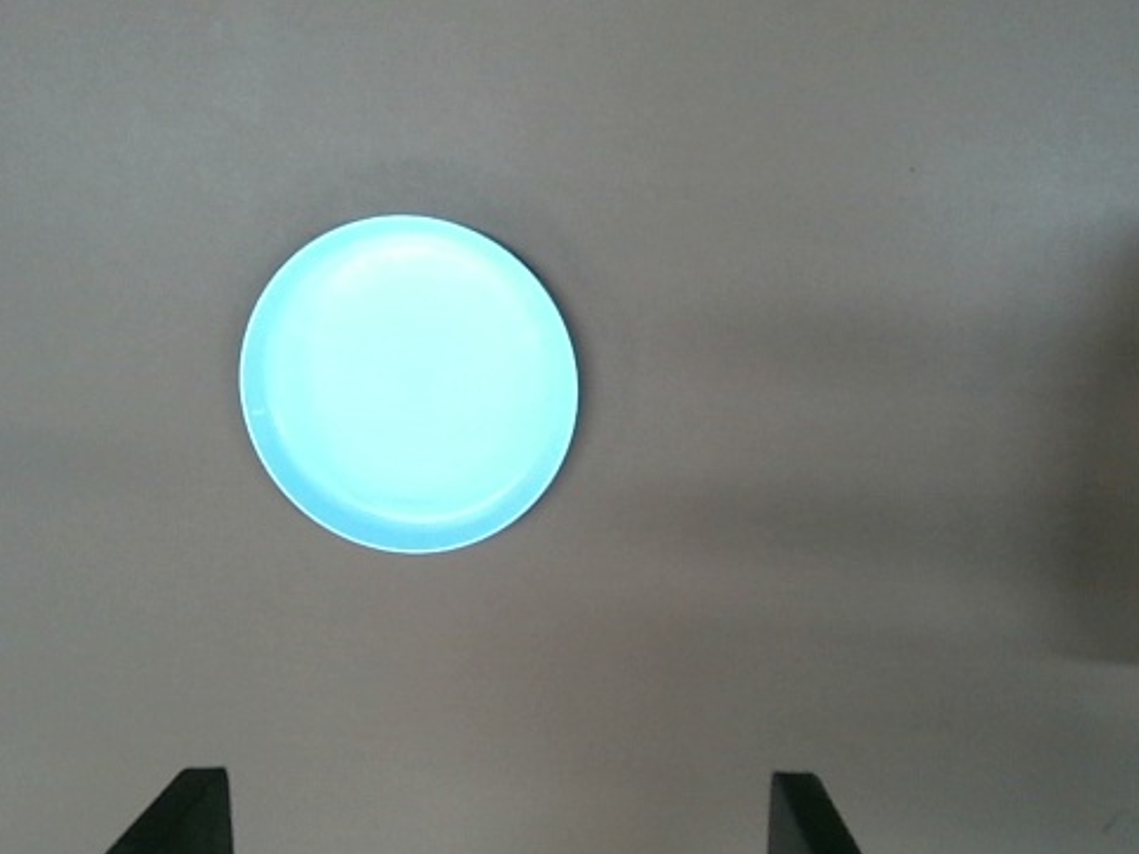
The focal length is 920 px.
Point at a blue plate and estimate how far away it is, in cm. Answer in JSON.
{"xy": [411, 395], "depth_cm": 50.9}
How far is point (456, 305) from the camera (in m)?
0.494
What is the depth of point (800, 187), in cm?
47.7
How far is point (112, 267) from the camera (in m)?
0.503
